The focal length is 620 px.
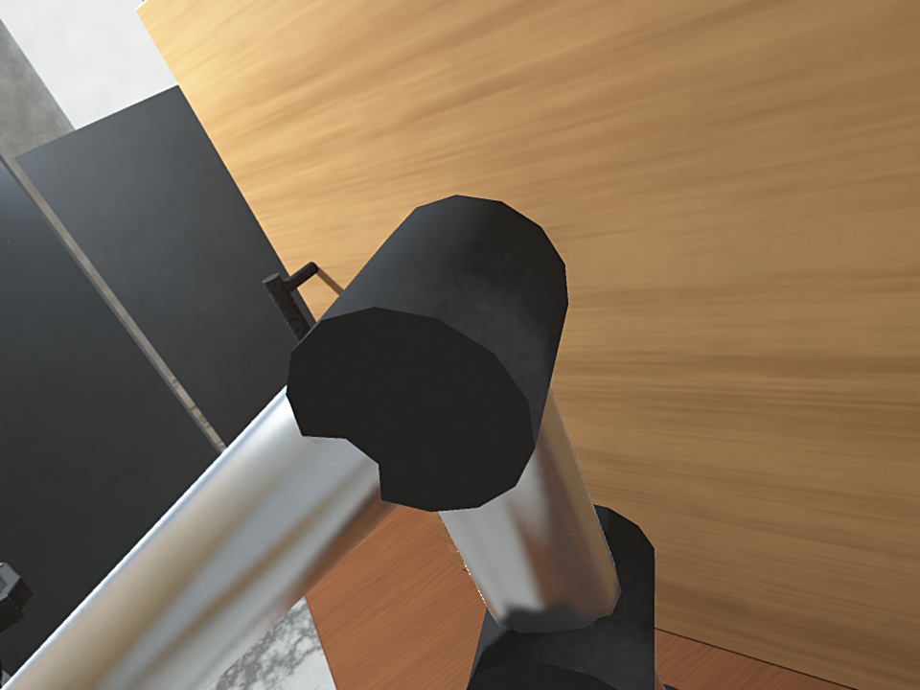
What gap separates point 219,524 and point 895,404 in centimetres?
24.3

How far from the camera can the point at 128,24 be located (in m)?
1.766

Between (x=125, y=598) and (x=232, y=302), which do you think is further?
(x=232, y=302)

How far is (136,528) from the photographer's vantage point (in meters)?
1.403

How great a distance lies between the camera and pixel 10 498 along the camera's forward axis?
50.34 inches

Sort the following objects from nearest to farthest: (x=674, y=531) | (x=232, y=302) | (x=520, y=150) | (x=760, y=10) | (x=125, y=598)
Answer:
(x=760, y=10) → (x=125, y=598) → (x=520, y=150) → (x=674, y=531) → (x=232, y=302)

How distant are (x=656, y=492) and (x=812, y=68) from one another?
22.0 centimetres

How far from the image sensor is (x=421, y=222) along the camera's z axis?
204mm

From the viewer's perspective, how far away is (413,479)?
0.611 ft

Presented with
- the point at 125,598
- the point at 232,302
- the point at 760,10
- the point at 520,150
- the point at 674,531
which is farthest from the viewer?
the point at 232,302

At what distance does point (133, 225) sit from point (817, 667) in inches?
26.48

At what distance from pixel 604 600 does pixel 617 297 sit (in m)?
0.124

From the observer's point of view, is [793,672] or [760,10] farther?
[793,672]

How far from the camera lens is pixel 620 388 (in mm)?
304

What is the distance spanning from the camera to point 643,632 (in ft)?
0.809

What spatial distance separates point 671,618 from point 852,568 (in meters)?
0.138

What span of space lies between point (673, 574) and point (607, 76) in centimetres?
28.7

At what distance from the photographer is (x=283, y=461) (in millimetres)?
190

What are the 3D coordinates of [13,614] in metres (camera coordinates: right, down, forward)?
(-0.292, 0.177, 0.409)

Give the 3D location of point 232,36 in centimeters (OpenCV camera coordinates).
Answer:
(-11.2, -15.1, 30.6)

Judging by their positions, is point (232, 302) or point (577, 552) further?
point (232, 302)

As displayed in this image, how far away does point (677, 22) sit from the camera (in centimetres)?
19.7

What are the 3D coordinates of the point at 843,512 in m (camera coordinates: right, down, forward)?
(0.169, 0.074, 0.275)
